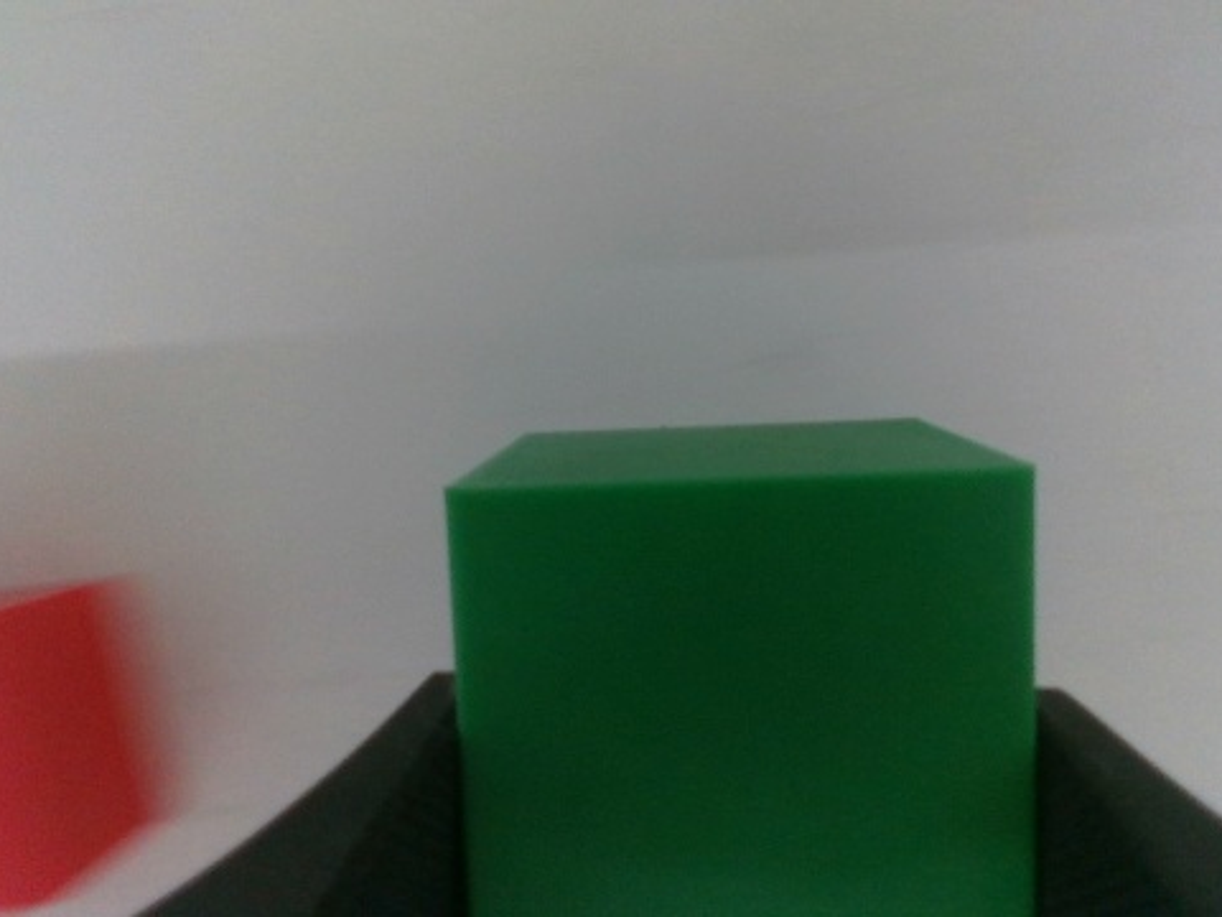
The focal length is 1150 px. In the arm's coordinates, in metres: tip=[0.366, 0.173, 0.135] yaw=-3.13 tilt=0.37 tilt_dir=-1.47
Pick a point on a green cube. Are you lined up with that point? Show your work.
Green cube: at (739, 666)
Going straight down, the gripper lands at: (742, 764)
Gap right in the image ≈ 0.000 m
Gap up in the image ≈ 0.010 m
Image right, in the arm's axes = (cos(yaw), sin(yaw)) = (cos(-3.13), sin(-3.13)) = (-1.000, -0.012)
Image up, in the arm's axes = (-sin(yaw), cos(yaw)) = (0.012, -1.000)
Move = gap right × image right + gap up × image up = 0.000 × (-1.000, -0.012) + 0.010 × (0.012, -1.000) = (0.000, -0.010) m
New position = tip + move = (0.366, 0.173) + (0.000, -0.010) = (0.366, 0.163) m
Length of the move = √(0.000² + (-0.010)²) = 0.010 m
Lined up (within 0.02 m)? 0.010 < 0.02, so yes
